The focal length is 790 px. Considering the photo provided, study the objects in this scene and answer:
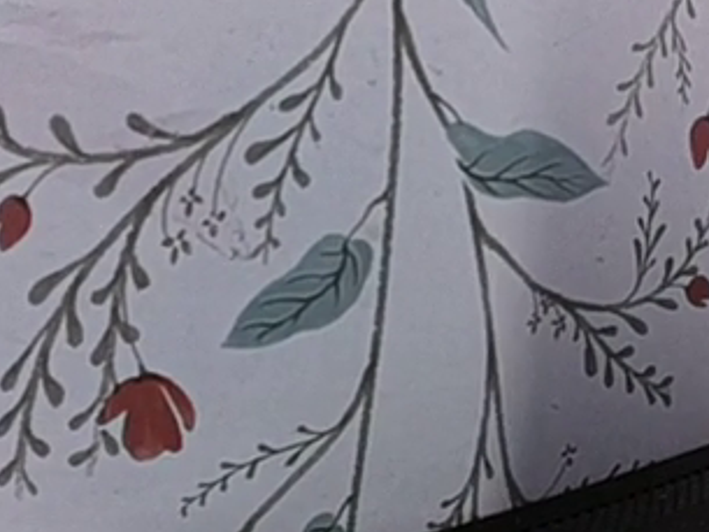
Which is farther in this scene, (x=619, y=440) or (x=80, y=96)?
(x=619, y=440)

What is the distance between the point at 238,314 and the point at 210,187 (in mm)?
17

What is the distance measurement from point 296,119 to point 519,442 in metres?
0.06

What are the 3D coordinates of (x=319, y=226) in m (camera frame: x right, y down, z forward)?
(-0.005, -0.005, 0.108)

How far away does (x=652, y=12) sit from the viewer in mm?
127

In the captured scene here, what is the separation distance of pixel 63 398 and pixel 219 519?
0.089 ft

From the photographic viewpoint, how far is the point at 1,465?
9.3cm

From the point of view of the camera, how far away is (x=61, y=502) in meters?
0.10

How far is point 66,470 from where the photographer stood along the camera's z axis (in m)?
0.10

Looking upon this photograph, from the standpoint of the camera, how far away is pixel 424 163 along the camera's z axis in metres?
0.11

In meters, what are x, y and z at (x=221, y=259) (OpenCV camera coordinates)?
(-0.017, -0.001, 0.103)

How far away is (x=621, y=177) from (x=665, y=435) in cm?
4.8

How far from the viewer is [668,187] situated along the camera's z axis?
0.13 metres

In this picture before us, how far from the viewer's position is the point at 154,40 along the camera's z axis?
3.85 inches

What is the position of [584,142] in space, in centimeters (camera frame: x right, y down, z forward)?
(3.7, -2.0, 12.3)

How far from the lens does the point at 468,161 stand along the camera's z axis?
116 mm

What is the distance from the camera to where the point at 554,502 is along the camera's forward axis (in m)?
0.12

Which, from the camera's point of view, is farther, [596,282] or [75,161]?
[596,282]

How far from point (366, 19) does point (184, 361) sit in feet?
0.17

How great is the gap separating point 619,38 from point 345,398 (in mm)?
74

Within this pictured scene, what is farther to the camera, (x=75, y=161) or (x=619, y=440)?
(x=619, y=440)
